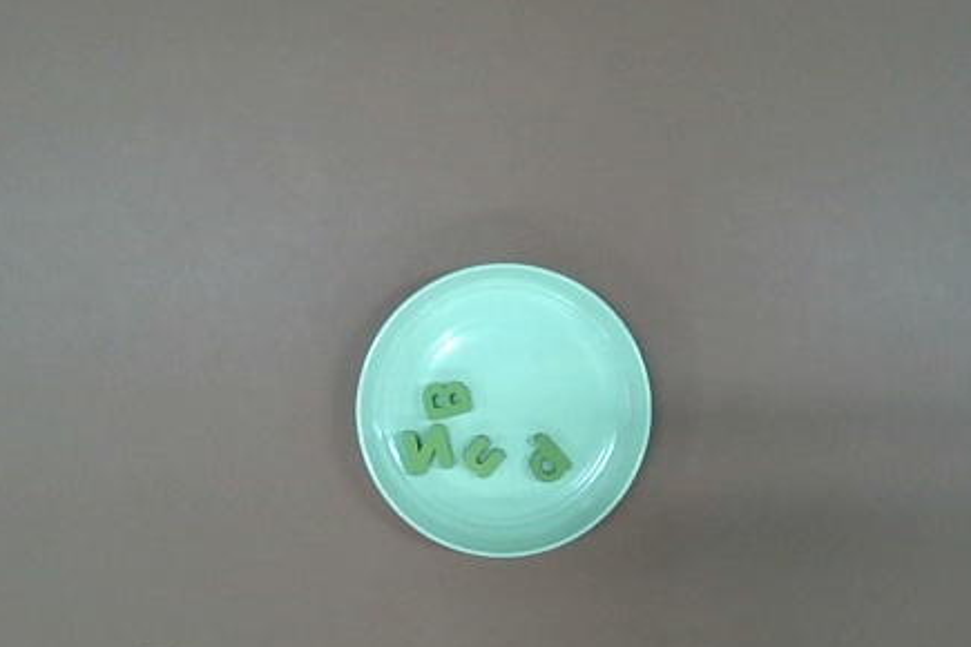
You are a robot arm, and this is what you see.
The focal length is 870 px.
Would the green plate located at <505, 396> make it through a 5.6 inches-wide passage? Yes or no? No.
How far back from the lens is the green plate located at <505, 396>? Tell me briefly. Around 24.0 inches.
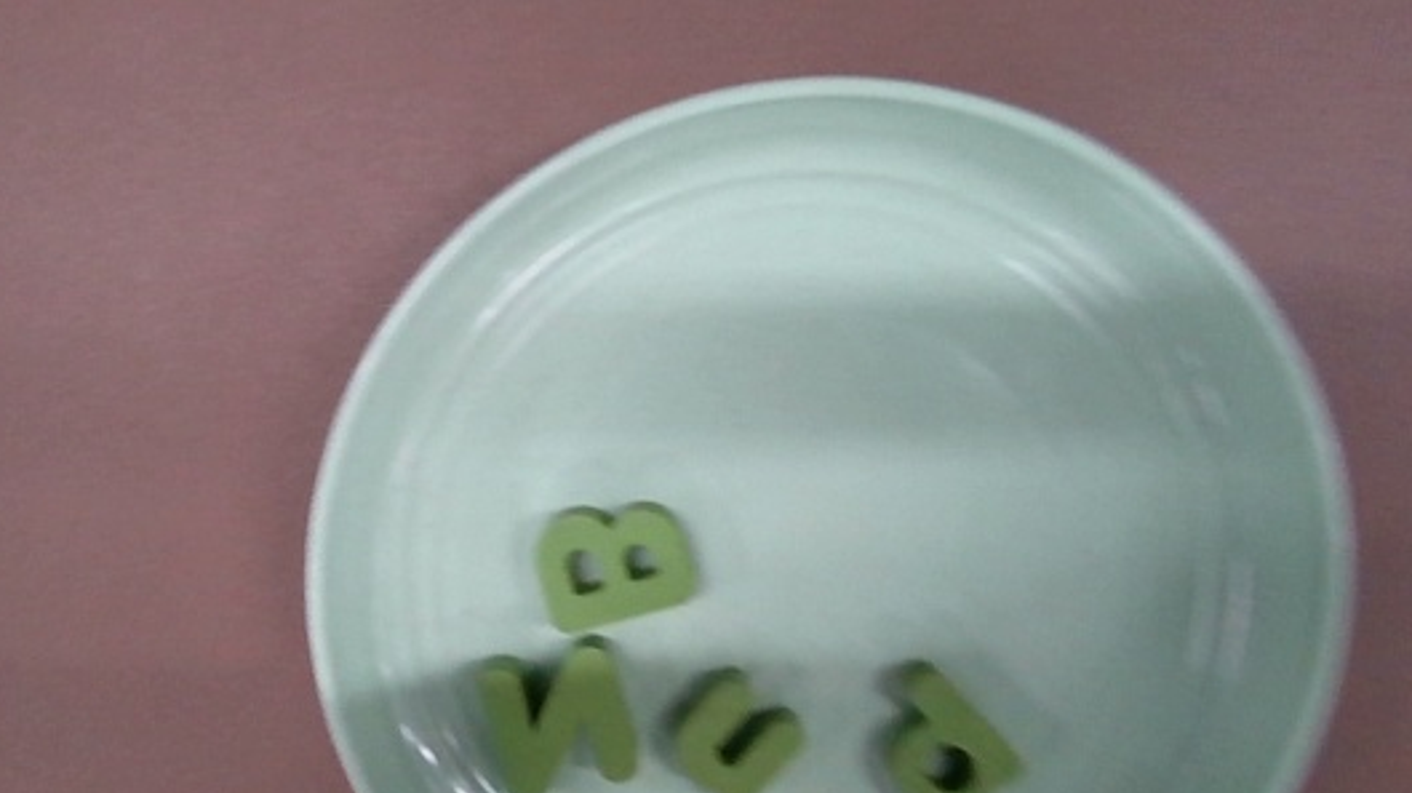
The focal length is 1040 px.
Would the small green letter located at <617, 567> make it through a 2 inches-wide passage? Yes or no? Yes.
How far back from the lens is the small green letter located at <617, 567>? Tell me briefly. Around 8.6 inches.
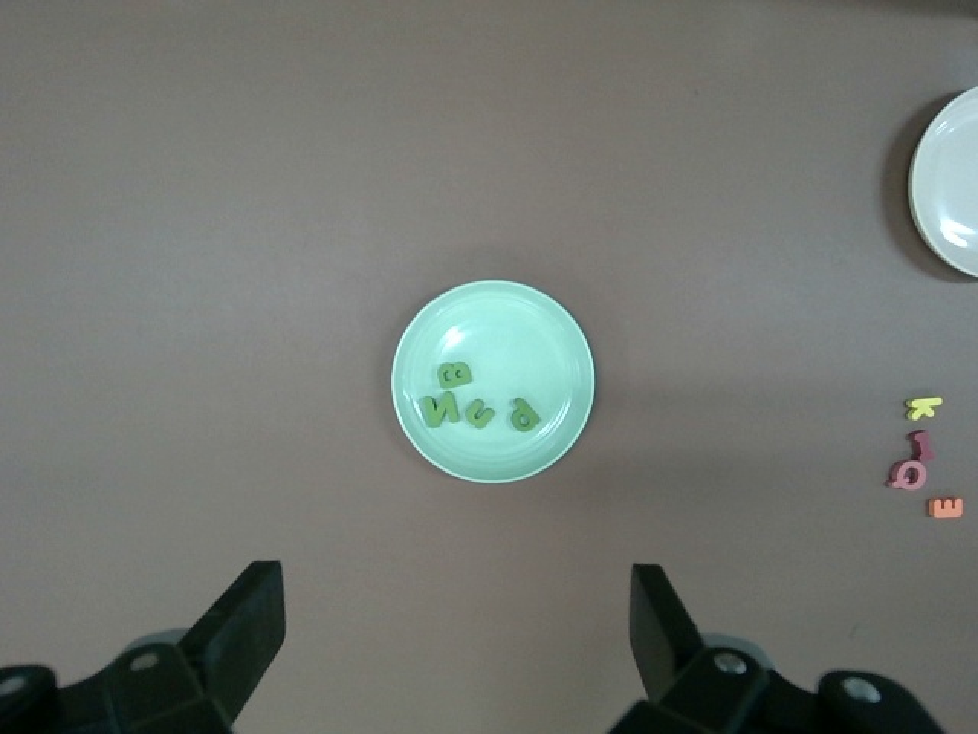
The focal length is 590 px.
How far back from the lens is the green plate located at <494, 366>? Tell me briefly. Around 23.8 inches.
